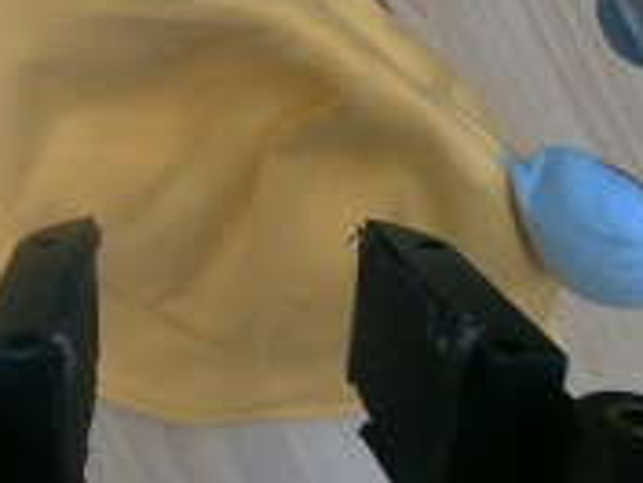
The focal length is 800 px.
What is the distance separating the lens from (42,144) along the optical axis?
0.666 ft

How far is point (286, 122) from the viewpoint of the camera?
18.6 centimetres

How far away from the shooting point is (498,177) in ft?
0.611

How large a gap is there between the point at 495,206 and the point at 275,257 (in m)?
0.057

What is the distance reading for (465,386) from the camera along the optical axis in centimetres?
7.8

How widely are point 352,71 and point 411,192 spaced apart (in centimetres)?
3.7

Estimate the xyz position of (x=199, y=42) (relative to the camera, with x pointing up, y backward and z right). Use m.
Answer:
(0.042, -0.167, -0.026)

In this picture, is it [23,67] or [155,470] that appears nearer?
[23,67]

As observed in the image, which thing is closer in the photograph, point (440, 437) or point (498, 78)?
point (440, 437)

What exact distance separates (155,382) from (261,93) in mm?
120

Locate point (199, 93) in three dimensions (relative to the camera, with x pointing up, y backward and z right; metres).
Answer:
(0.034, -0.183, -0.029)

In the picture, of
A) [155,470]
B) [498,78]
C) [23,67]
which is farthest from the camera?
[498,78]

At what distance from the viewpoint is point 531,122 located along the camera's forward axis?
1.184 feet

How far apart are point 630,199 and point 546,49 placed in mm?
208

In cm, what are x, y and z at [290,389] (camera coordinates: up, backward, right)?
(-5.1, -27.8, -1.2)

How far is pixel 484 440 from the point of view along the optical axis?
3.14 inches

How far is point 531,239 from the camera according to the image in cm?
19.0

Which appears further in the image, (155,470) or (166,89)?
(155,470)

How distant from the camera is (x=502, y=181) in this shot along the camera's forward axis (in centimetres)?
18.7

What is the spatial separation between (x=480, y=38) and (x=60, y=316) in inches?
12.14

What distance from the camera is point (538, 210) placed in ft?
0.602

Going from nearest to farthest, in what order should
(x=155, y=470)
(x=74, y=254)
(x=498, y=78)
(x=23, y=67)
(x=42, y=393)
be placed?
(x=42, y=393) < (x=74, y=254) < (x=23, y=67) < (x=155, y=470) < (x=498, y=78)

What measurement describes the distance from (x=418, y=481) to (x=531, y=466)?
0.012m
